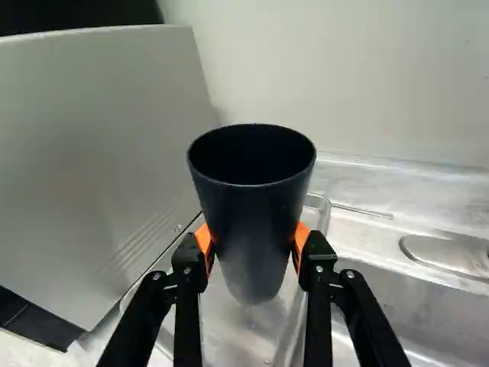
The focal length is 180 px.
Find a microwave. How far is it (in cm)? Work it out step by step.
Location: (98, 146)
Edge pixels: (109, 27), (109, 310)
Apparent size = 310 - 27 = 283 px
True size ≈ 34.1 cm
Distance from the camera = focal length * true size / apparent size = 180 * 34.1 / 283 = 21.7 cm
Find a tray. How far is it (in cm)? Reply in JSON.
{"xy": [229, 329], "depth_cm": 23.4}
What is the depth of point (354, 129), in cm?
32.6
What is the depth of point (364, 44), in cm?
25.5
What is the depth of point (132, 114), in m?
0.227
